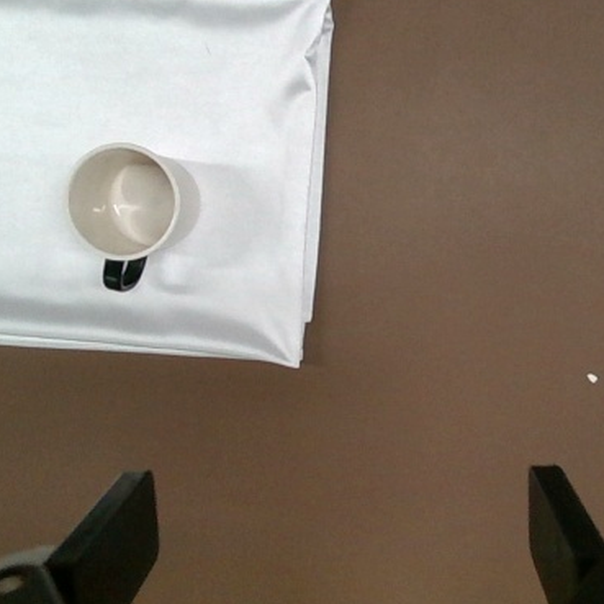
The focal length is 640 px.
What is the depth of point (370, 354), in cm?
60.8
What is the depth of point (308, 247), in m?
0.595
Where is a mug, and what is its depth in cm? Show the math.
Location: (133, 202)
Opposite edges: (86, 243), (171, 159)
Size in pixels = sqrt((171 - 86)^2 + (243 - 159)^2) = 120 px
Real size: about 10.1 cm
Depth = focal length * real size / size in pixels = 640 * 10.1 / 120 = 53.9 cm
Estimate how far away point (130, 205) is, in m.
0.591
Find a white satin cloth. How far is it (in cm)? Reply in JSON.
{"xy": [2, 71], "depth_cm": 58.0}
